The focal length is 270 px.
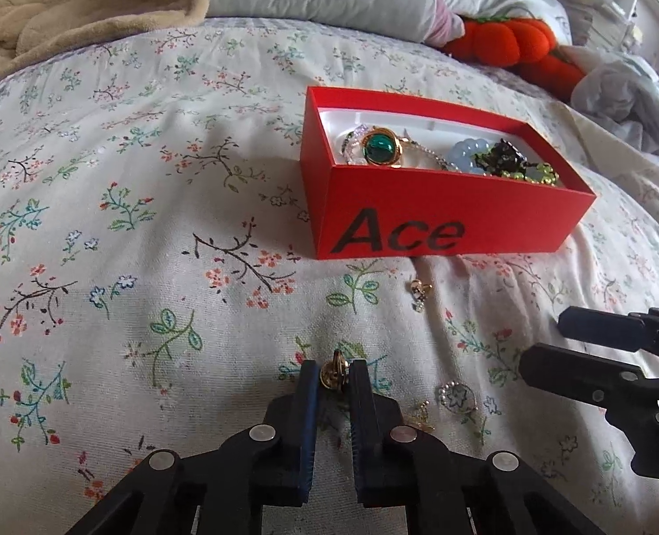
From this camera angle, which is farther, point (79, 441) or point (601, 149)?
point (601, 149)

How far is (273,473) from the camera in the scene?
62 mm

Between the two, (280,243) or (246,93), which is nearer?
(280,243)

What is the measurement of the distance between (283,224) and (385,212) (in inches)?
2.28

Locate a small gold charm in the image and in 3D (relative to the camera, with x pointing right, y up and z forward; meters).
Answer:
[421,415], at (0.037, -0.060, 0.119)

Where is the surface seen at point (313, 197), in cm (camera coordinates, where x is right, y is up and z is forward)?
(-0.8, 3.7, 16.9)

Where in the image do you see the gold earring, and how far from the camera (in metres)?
(335,373), 0.122 metres

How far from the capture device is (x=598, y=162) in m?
0.41

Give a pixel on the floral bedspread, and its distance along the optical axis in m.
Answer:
(139, 249), 0.141 m

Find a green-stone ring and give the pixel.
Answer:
[379, 148]

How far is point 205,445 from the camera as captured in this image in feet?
0.32

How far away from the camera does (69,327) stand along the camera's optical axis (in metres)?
0.11

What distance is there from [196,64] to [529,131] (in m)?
0.38

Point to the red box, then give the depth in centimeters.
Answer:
(448, 222), 15.9 centimeters

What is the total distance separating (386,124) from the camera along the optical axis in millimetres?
194

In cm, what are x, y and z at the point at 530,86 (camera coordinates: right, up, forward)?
(47.0, 43.7, 57.6)

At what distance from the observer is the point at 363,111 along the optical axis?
0.19 metres

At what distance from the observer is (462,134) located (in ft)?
0.67

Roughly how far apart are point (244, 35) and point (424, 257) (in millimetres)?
385

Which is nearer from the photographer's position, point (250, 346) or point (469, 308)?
point (250, 346)

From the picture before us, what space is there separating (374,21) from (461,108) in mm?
569

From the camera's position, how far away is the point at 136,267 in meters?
0.13
